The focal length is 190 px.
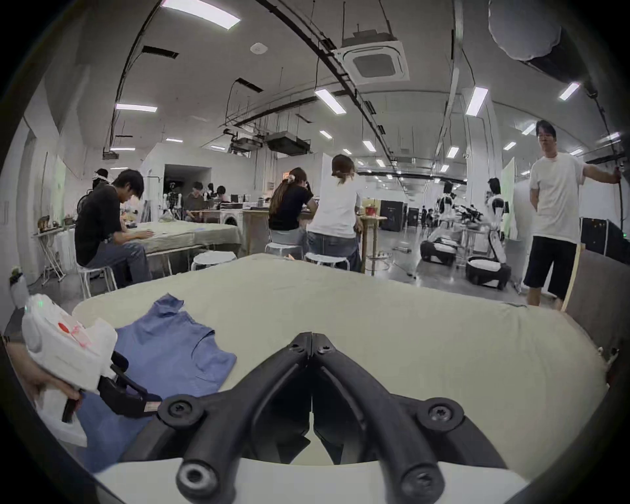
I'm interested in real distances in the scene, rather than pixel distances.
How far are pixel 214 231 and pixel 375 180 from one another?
283.95 inches

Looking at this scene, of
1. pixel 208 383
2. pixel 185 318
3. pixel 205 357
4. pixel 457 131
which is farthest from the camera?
pixel 457 131

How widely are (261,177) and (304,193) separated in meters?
6.381

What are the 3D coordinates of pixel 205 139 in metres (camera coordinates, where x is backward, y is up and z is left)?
(-5.335, 4.176, 4.097)

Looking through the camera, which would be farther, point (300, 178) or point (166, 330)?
point (300, 178)

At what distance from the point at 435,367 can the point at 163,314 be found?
2.352 feet

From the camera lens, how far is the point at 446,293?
2.302ft

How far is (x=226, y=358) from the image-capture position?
328 millimetres

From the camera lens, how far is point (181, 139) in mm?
4508

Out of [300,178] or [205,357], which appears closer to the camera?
[205,357]

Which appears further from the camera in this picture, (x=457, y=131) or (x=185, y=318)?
(x=457, y=131)

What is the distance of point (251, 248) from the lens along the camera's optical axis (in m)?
2.509

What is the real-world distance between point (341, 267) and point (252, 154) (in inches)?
290.21

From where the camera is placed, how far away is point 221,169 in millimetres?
5984

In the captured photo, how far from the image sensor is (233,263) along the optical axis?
3.252 ft

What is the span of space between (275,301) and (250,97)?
22.141 ft

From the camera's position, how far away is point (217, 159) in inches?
226.72

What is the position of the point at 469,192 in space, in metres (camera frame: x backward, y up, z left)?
(-3.910, 1.698, -4.361)

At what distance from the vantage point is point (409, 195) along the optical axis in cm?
686.4

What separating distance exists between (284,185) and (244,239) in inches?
44.58

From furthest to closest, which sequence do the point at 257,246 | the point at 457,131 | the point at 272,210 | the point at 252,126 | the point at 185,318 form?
the point at 252,126 → the point at 457,131 → the point at 257,246 → the point at 272,210 → the point at 185,318

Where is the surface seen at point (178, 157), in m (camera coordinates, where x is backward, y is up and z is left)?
(-4.660, 3.179, 4.613)

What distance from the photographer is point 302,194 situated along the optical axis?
5.252 ft
